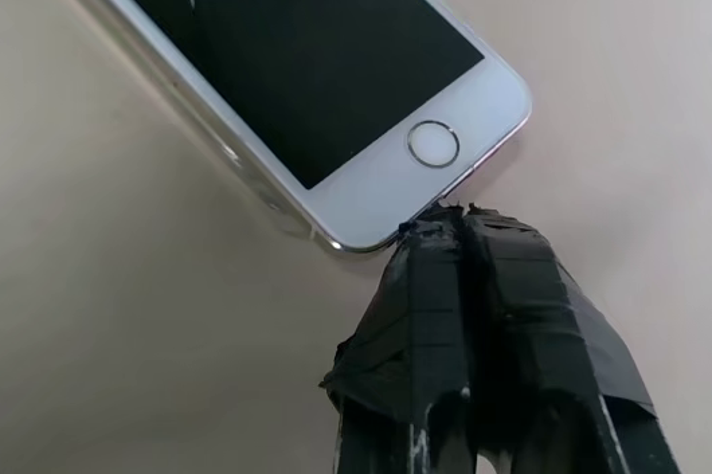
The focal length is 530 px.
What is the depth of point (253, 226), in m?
0.104
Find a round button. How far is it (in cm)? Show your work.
Pixel: (434, 144)
Opposite edges: (407, 145), (458, 145)
Span in the image = 458 - 407 = 51 px
Physical span ~ 1.1 cm
Depth = focal length * physical span / span in the image = 530 * 1.1 / 51 = 11.4 cm
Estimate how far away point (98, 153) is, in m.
0.103
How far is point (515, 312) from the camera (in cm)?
6.3
